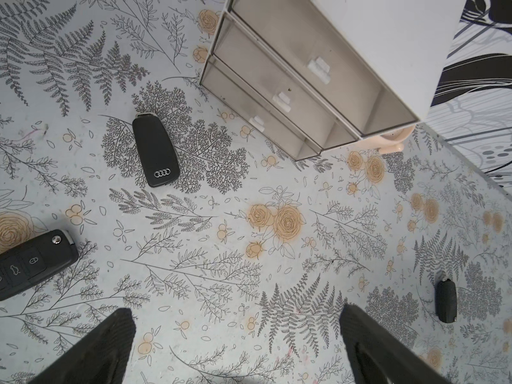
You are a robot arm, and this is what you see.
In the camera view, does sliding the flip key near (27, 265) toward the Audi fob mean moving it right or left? right
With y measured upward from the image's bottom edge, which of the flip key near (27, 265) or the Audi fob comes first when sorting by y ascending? the flip key
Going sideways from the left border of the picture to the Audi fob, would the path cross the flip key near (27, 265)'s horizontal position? yes
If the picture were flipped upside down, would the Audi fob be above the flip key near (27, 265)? no
